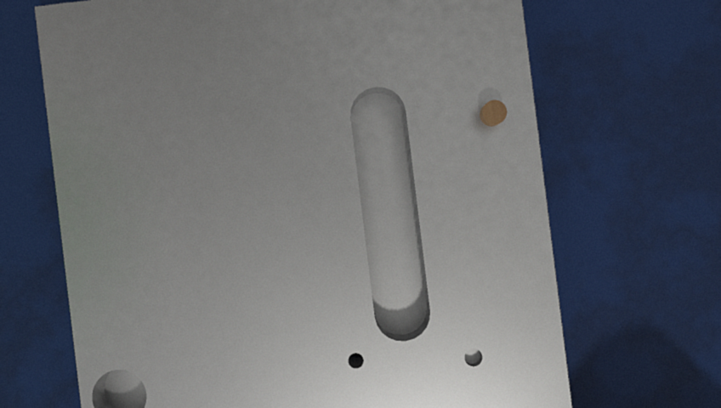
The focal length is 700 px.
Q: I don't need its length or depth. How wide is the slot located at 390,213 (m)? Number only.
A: 0.022
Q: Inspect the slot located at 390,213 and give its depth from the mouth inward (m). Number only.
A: 0.014
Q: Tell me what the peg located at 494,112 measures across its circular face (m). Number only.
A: 0.009
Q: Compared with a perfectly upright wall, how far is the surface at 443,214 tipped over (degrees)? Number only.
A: 90
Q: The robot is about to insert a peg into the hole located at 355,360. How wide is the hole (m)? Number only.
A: 0.006
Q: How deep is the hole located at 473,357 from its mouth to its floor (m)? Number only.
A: 0.005
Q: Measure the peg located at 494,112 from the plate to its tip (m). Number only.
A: 0.007
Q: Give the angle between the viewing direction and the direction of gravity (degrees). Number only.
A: 1
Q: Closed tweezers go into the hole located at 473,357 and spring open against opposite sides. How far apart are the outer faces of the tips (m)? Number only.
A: 0.007
